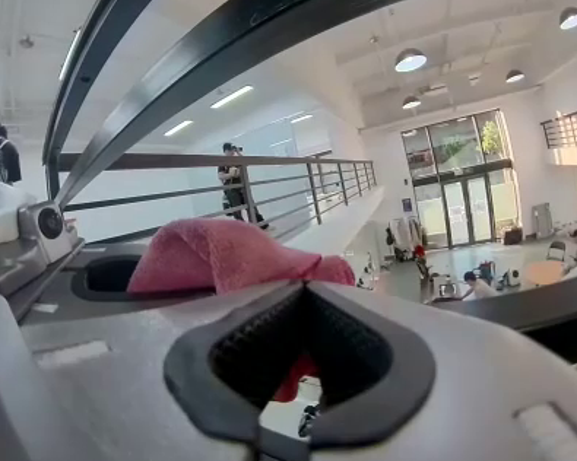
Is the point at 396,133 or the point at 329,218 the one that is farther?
the point at 396,133

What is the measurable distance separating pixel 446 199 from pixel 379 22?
5.64m

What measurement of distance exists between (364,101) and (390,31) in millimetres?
3203

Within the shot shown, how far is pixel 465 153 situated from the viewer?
5426 millimetres

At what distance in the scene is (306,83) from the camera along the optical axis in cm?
260.0

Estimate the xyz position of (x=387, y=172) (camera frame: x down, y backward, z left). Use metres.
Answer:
(-1.773, -6.538, -3.218)

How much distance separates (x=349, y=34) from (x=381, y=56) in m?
1.15

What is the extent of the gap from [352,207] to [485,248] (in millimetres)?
5383

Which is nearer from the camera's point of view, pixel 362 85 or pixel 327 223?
pixel 327 223

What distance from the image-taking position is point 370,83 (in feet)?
16.35

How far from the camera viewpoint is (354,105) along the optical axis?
5305 mm

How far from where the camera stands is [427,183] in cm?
622.0

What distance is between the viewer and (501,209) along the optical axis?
526.2 cm

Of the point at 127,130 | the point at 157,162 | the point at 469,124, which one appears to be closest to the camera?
the point at 127,130

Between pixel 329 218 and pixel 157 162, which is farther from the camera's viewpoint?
pixel 329 218

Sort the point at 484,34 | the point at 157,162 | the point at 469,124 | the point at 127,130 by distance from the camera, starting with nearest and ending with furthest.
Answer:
the point at 127,130 → the point at 157,162 → the point at 484,34 → the point at 469,124

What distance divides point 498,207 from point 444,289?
4584 millimetres

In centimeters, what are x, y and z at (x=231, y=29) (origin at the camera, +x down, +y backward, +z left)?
(-11.2, -9.2, 3.6)

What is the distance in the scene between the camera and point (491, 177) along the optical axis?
5190mm

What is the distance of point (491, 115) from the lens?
461.4cm

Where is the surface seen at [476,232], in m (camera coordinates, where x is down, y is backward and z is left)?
(0.389, -5.902, -6.076)

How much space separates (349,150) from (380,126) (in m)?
2.03

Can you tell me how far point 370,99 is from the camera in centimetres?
591.5
